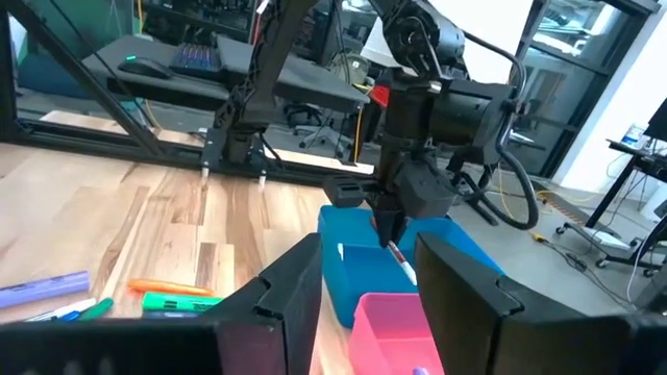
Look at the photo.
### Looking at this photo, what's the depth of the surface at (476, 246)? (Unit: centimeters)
approximately 53.8 cm

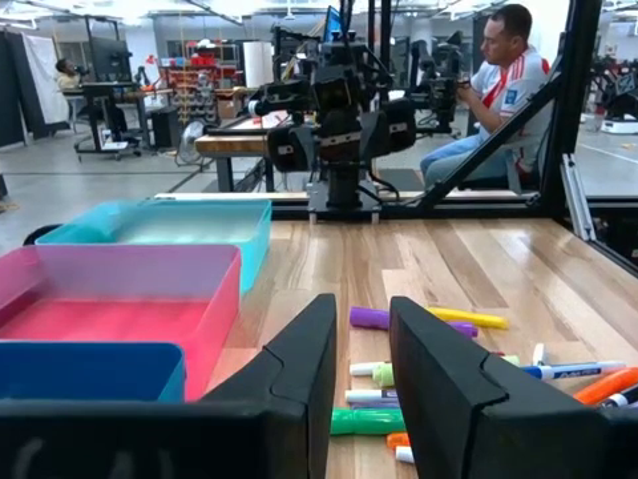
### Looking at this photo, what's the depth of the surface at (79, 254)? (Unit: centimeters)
approximately 49.1 cm

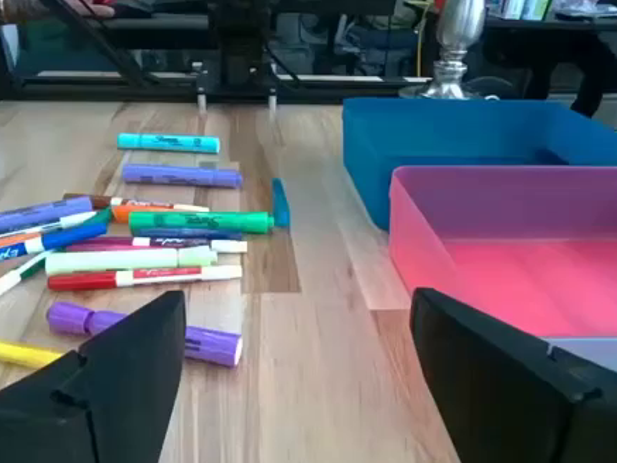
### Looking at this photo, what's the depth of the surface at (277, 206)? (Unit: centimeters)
approximately 41.9 cm

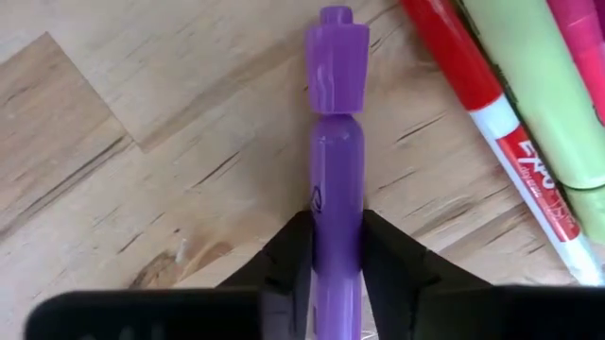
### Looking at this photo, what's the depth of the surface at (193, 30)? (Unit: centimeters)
approximately 8.3 cm

